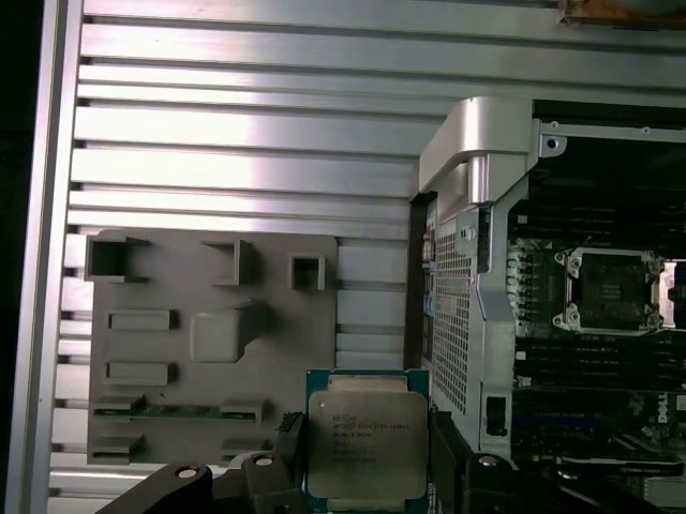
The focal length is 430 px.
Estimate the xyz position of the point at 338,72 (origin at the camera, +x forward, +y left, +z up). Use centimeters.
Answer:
(39.6, 0.3, 17.8)

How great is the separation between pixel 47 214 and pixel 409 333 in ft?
1.145

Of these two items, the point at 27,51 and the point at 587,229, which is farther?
the point at 27,51

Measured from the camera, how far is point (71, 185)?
392mm

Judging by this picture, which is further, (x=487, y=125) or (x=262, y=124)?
(x=262, y=124)

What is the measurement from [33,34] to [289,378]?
1435 mm

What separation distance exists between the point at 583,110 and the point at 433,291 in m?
0.165

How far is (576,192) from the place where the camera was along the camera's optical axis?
0.373 metres

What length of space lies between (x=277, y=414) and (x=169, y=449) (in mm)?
100

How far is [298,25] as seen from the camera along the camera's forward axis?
1.302 feet

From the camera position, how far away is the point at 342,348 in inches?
15.23

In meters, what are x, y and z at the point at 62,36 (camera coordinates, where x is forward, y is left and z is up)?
(0.398, 0.264, 0.214)

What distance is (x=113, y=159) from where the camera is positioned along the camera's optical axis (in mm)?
392

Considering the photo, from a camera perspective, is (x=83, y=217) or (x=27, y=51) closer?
(x=83, y=217)

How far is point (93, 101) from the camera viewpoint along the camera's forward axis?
0.396m

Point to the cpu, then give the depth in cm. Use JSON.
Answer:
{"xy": [367, 446], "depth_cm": 15.0}

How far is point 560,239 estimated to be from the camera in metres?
0.372

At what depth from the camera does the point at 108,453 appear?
0.356 metres
